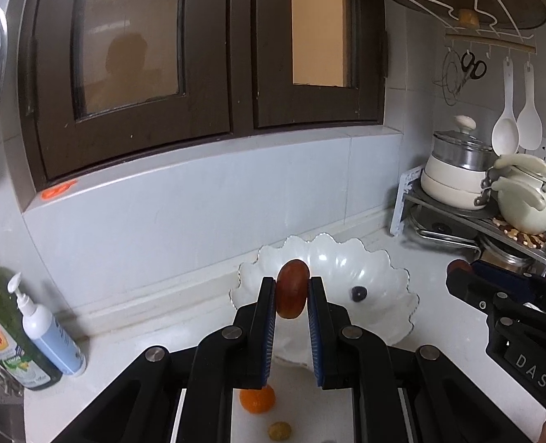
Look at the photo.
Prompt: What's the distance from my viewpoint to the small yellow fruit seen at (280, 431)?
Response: roughly 21.8cm

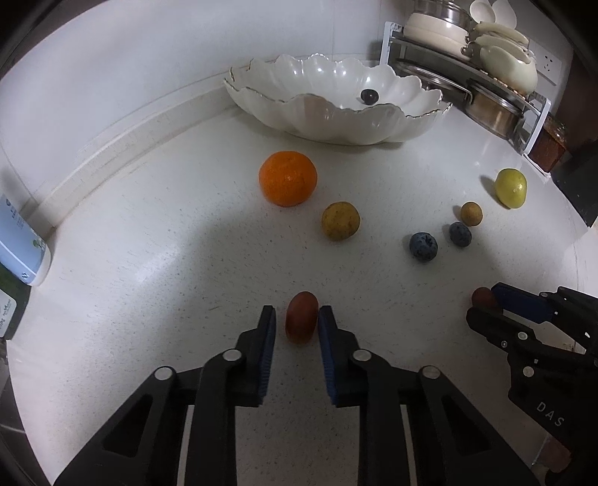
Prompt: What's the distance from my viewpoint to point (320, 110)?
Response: roughly 15.9cm

